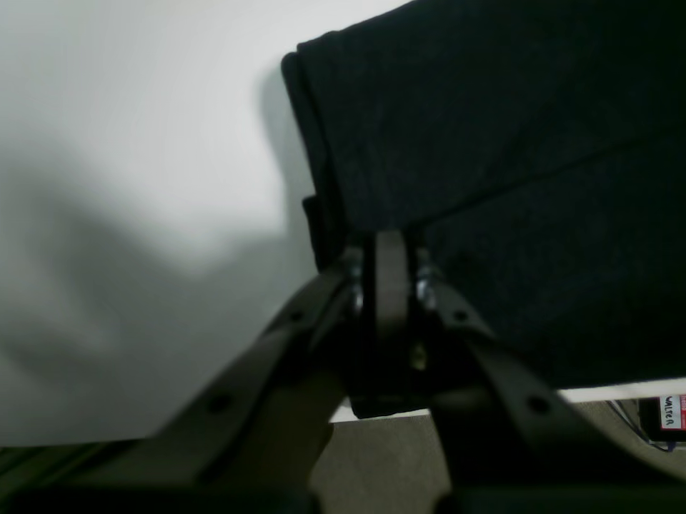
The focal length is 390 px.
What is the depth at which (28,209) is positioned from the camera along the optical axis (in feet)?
0.82

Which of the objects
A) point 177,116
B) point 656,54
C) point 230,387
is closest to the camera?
point 230,387

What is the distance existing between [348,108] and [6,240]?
0.23 metres

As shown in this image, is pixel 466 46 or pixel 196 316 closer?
pixel 466 46

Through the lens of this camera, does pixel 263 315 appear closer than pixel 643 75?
No

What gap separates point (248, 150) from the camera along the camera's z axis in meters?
0.20

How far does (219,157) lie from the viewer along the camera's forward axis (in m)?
0.21

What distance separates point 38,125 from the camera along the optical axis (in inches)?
9.55

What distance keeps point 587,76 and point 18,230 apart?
315mm

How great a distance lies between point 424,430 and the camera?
0.90 m

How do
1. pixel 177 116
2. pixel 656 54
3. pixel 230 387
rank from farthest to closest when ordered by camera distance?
pixel 177 116 > pixel 656 54 > pixel 230 387

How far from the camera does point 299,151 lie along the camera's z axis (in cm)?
19.1

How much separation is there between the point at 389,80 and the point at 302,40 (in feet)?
0.15

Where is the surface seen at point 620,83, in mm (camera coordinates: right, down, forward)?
(106, -67, 138)

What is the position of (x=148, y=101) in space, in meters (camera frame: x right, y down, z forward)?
(-0.103, -0.083, 0.219)

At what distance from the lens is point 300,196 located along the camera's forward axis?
195mm

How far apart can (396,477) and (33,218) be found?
3.132 feet

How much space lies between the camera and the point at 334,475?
1.00 m

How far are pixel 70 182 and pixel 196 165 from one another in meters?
0.09

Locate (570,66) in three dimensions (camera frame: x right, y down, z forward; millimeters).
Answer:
(88, -74, 143)

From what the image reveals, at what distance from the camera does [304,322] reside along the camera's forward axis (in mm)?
84

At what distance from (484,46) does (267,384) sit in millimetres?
151

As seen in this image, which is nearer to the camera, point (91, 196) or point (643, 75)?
point (643, 75)
